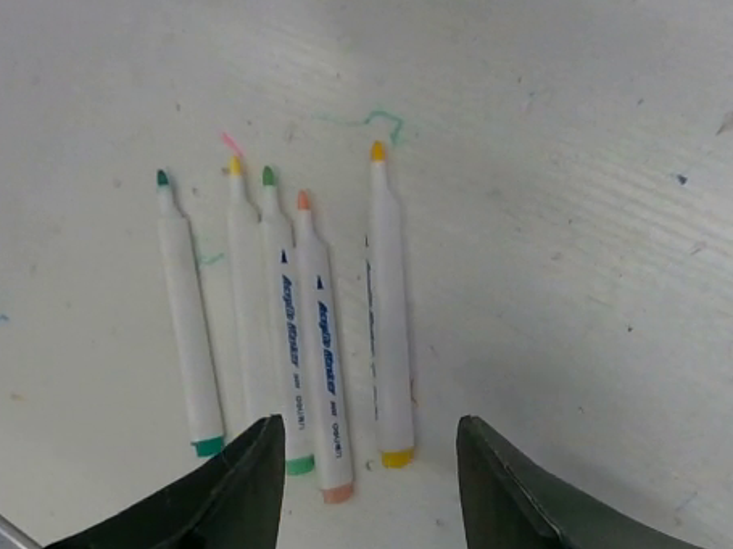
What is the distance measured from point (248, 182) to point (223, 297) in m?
0.045

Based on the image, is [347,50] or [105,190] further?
[105,190]

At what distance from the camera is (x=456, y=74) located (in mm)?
217

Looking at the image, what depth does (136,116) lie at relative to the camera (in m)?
0.259

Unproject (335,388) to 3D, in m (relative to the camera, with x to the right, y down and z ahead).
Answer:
(-0.011, 0.042, 0.228)

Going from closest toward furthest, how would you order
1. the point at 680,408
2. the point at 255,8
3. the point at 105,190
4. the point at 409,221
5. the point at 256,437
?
the point at 256,437 → the point at 680,408 → the point at 409,221 → the point at 255,8 → the point at 105,190

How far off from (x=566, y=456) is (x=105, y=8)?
0.808 ft

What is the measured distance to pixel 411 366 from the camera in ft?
0.724

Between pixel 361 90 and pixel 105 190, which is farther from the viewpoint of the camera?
pixel 105 190

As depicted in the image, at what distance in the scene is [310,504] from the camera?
232mm

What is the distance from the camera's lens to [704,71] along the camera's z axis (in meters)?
0.193

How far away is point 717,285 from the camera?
19.0 centimetres

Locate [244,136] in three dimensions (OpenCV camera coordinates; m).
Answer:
(-0.046, -0.052, 0.243)

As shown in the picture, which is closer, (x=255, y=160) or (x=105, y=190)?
(x=255, y=160)

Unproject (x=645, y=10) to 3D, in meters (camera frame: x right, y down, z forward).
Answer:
(0.086, -0.081, 0.199)

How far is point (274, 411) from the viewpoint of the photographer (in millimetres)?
232

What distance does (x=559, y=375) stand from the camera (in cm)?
20.4

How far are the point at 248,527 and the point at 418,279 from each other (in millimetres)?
130

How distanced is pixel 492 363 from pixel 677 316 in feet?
0.195

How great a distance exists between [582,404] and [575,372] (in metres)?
0.011

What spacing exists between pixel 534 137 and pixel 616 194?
0.105 feet

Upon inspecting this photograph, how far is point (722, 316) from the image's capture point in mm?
189

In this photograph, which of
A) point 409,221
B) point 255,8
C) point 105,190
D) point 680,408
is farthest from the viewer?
point 105,190
